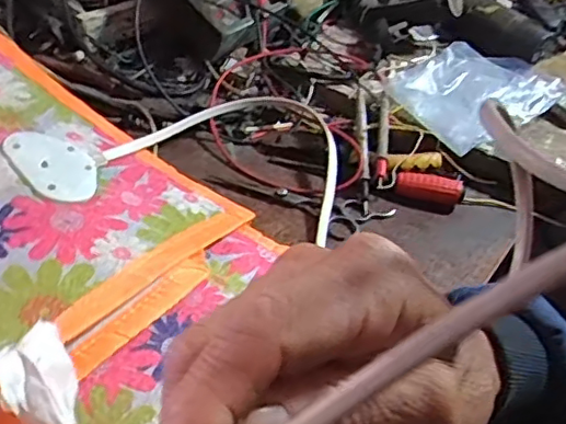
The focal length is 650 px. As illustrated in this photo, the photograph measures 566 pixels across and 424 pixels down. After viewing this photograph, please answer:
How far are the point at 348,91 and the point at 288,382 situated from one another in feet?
1.677

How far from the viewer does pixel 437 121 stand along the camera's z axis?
1.981 feet

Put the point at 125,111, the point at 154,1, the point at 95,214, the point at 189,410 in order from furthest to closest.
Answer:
1. the point at 154,1
2. the point at 125,111
3. the point at 95,214
4. the point at 189,410

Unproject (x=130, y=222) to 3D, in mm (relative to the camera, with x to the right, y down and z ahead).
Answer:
(-107, 8, 459)

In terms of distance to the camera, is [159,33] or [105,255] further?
[159,33]

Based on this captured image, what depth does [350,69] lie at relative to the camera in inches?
26.15

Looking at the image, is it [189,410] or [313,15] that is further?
[313,15]

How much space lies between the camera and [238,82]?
2.180 feet

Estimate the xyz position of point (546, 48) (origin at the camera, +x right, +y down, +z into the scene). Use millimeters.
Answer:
(273, -169, 678)

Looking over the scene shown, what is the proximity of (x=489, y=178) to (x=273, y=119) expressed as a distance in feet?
0.691

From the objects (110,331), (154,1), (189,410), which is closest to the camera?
(189,410)

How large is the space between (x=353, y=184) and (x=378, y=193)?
0.91 inches

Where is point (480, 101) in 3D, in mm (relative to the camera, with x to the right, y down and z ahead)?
(185, -104, 615)

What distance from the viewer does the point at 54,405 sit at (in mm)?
343

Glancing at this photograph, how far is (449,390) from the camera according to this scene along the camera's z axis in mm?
187

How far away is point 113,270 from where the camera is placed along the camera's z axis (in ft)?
1.372

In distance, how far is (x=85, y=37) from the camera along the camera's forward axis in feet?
2.191

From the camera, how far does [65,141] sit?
1.670 feet

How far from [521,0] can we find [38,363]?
0.744 meters

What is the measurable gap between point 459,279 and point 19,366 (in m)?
0.328

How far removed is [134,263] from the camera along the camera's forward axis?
1.400 ft

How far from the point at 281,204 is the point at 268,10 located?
0.764ft

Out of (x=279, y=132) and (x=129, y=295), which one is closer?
(x=129, y=295)
